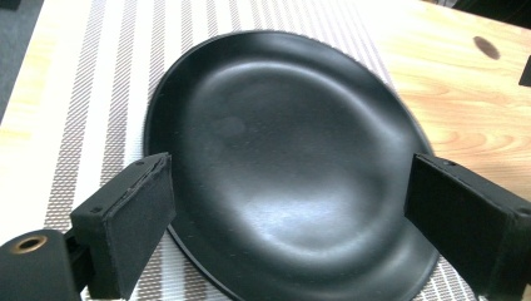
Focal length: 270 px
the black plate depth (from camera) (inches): 7.8
